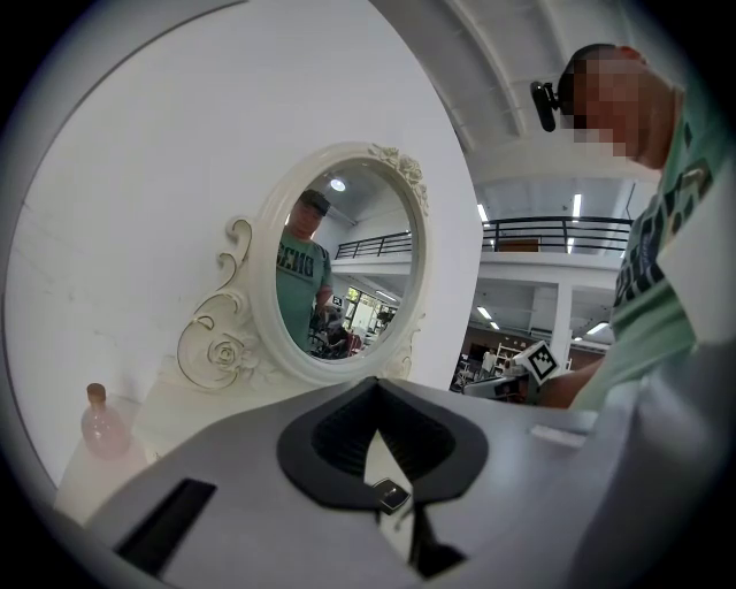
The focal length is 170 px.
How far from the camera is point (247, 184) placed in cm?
24.4

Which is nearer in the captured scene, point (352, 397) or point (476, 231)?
point (352, 397)

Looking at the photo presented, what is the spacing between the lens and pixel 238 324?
10.24 inches

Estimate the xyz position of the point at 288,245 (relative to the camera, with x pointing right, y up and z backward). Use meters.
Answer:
(-0.168, 0.099, -0.327)

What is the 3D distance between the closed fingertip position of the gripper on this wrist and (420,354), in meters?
0.63

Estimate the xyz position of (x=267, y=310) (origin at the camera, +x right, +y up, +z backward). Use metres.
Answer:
(-0.187, -0.029, -0.287)

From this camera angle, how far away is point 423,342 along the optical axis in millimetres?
682

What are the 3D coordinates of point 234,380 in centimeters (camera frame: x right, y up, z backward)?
(-25.5, -16.1, -25.4)

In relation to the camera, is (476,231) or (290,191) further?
(476,231)

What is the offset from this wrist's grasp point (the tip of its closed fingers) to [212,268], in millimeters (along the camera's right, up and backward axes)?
(-275, 96, -121)

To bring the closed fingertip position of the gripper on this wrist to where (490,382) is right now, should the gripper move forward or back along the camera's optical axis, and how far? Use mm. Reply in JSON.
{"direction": "forward", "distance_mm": 149}

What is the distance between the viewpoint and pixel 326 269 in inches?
16.06

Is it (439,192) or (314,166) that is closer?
(314,166)

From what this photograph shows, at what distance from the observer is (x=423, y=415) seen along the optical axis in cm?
6.6

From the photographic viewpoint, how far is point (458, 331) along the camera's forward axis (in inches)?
39.54

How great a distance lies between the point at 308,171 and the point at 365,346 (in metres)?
0.47

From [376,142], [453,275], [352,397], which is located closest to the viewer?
[352,397]

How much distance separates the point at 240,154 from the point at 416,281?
0.60 m

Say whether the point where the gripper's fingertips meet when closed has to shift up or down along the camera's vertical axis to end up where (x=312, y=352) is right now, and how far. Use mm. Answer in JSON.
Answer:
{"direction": "down", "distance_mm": 88}

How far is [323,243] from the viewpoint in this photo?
39.5cm

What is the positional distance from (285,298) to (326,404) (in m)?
0.31

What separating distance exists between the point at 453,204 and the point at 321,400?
0.99m

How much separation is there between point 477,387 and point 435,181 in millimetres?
769

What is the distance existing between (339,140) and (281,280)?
1.172 feet

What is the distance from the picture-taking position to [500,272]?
257.5cm

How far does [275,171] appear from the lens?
0.27m

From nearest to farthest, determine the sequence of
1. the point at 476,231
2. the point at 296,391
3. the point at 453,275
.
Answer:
the point at 296,391 < the point at 453,275 < the point at 476,231
